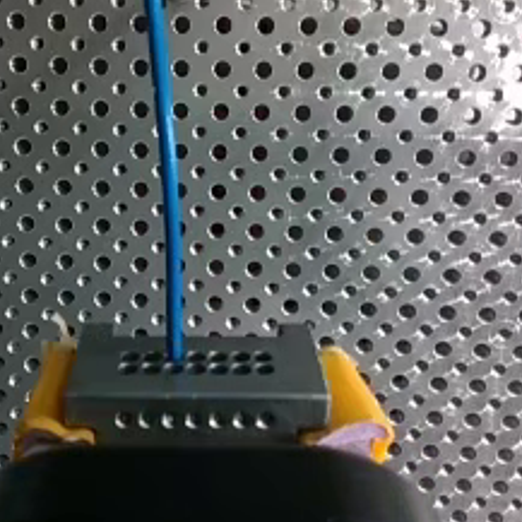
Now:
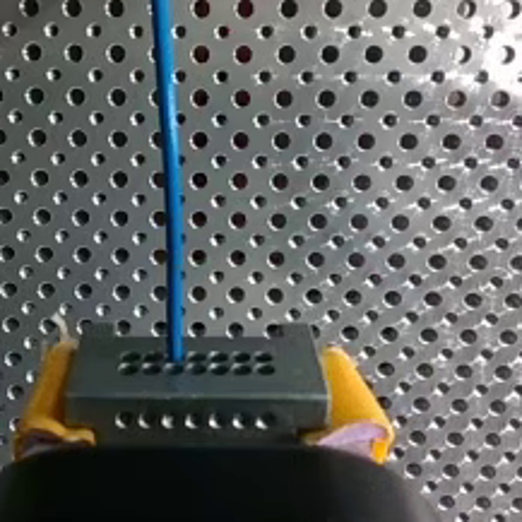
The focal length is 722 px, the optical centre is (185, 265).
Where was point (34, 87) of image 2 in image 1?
[61, 140]
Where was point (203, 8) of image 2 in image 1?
[223, 67]
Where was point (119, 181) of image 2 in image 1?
[139, 228]
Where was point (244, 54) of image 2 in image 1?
[261, 110]
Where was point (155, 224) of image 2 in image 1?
hidden
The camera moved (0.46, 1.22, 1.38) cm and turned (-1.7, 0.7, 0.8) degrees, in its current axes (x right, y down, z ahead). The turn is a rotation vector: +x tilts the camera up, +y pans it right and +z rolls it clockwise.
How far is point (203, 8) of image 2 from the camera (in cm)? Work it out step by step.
Match in image 1: (223, 67)
Lens distortion: small
Without the rotation = (223, 67) rotated by (1.7, -0.7, -0.8) degrees = (212, 43)
Disparity in y = 43 - 8 = 35 px
Pixels from centre = 43 - 265 = -222 px
Depth = (focal length · move down - pixels from centre · move ahead) / disparity = (722 · 1.22 - (-222) · 1.38) / 35 = (880.84 - (-306.36)) / 35 = 1187.2 / 35 = 33.9 cm
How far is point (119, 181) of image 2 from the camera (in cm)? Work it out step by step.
Match in image 1: (139, 228)
Lens distortion: small
Without the rotation = (139, 228) rotated by (1.7, -0.7, -0.8) degrees = (129, 207)
Disparity in y = 207 - 181 = 26 px
Pixels from centre = 207 - 265 = -58 px
Depth = (focal length · move down - pixels from centre · move ahead) / disparity = (722 · 1.22 - (-58) · 1.38) / 26 = (880.84 - (-80.04)) / 26 = 960.88 / 26 = 37.0 cm
